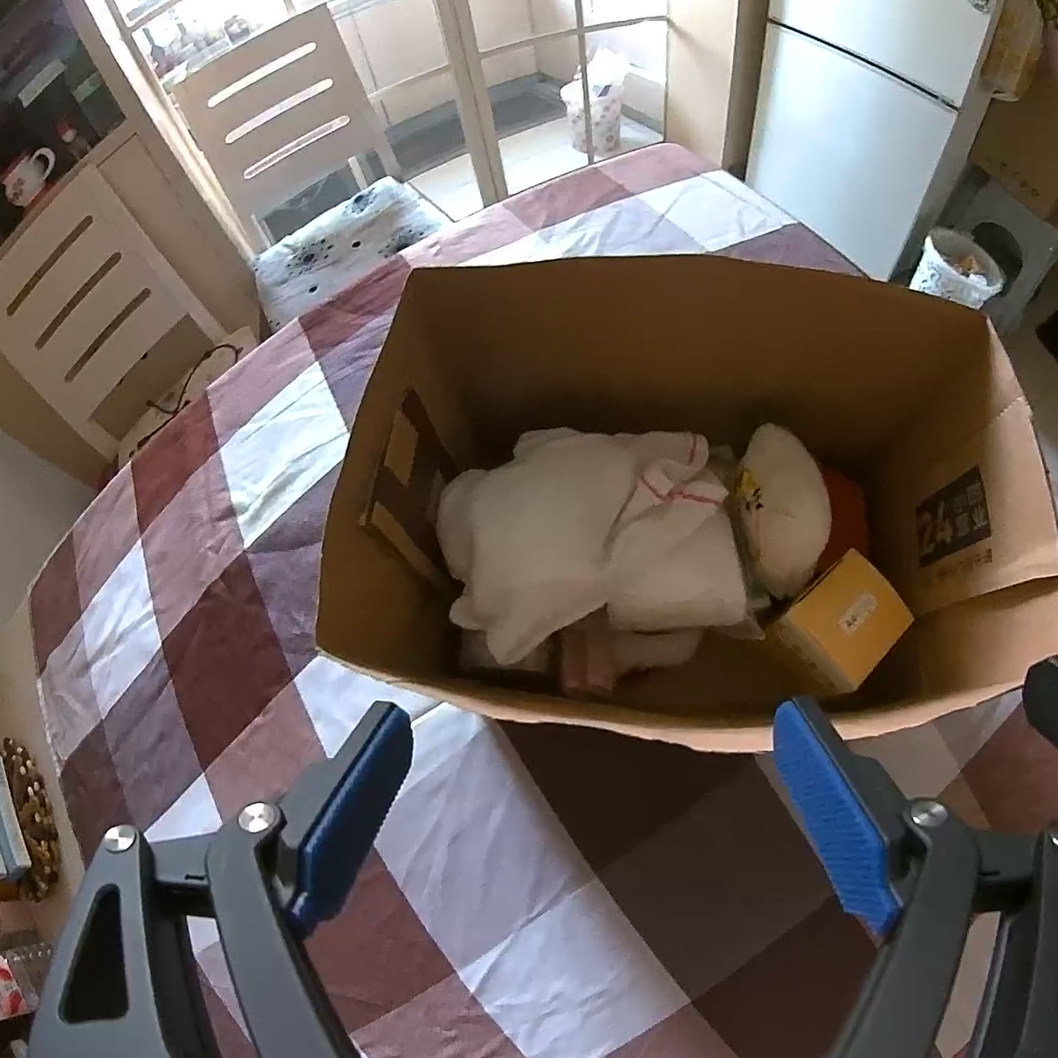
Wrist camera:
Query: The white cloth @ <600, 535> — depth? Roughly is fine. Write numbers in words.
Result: Twenty centimetres.
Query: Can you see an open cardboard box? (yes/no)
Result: Yes.
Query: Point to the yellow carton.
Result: <844, 622>
